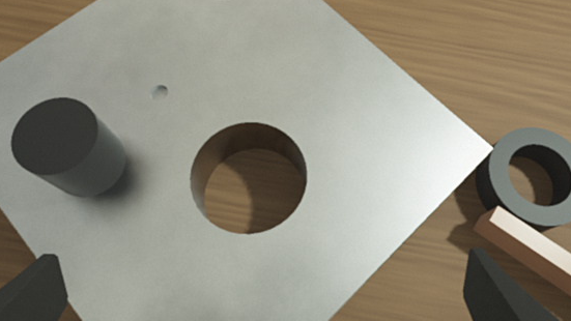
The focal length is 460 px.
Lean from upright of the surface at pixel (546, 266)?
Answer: 0 degrees
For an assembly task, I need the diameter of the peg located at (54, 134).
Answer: 1.3 inches
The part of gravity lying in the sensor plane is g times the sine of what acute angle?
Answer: 19 degrees
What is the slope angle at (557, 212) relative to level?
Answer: 0 degrees
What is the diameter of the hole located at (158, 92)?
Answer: 0.3 inches
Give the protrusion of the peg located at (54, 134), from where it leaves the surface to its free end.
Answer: 1.3 inches
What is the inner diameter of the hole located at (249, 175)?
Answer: 2.0 inches
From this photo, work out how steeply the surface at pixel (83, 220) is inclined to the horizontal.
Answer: 0 degrees
